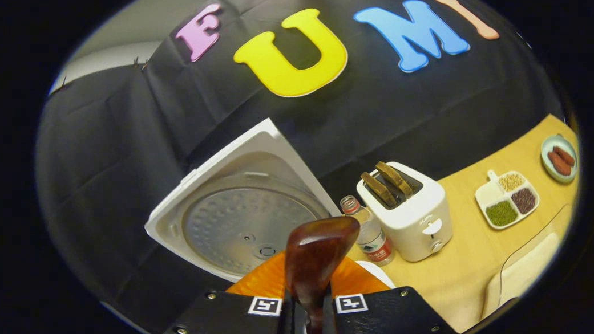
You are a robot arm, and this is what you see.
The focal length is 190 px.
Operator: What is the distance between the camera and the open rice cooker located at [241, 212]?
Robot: 18.5 cm
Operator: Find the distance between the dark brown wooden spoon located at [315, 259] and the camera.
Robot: 6.7 cm
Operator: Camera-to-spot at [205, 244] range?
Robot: 19.6 cm
